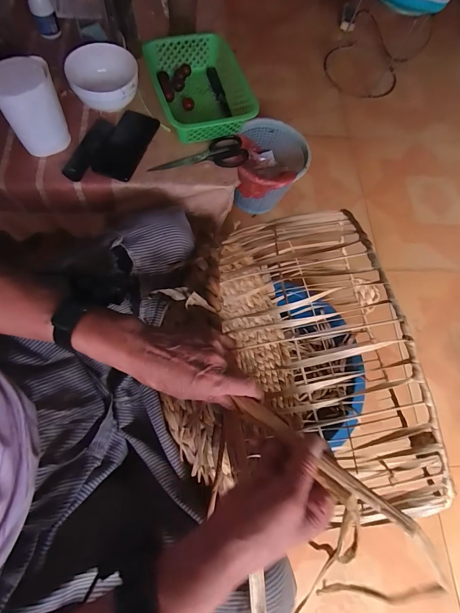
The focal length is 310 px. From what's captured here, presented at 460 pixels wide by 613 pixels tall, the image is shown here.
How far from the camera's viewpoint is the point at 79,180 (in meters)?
0.551

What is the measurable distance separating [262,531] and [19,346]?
0.361 m

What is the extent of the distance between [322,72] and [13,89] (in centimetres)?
134.0

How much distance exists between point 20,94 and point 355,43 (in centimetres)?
151.5

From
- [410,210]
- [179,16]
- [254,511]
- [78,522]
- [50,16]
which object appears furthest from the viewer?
[410,210]

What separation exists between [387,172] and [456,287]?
0.497 meters

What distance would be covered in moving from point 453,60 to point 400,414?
1641mm

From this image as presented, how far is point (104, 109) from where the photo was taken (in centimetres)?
58.8

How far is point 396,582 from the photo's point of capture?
81.1 cm

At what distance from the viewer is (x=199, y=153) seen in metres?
0.604

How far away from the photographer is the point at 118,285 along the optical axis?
0.377 m

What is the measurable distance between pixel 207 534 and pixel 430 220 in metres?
1.282

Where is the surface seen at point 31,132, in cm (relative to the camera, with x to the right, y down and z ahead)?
(-34.5, -30.3, 50.1)

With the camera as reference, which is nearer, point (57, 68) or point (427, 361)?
point (57, 68)

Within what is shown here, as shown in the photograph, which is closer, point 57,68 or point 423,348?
point 57,68

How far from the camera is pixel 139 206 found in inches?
24.93

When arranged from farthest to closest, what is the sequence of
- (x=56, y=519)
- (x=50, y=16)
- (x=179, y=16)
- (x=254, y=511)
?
(x=179, y=16) → (x=50, y=16) → (x=56, y=519) → (x=254, y=511)

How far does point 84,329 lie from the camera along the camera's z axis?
33.5cm

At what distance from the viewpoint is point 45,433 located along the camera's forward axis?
0.371m

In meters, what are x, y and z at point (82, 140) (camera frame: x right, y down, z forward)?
(-0.286, -0.321, 0.563)

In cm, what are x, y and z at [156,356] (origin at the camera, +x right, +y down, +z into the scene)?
(-8.2, 5.4, 34.4)

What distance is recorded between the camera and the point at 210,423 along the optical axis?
0.410 m

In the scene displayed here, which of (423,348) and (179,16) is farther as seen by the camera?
(423,348)
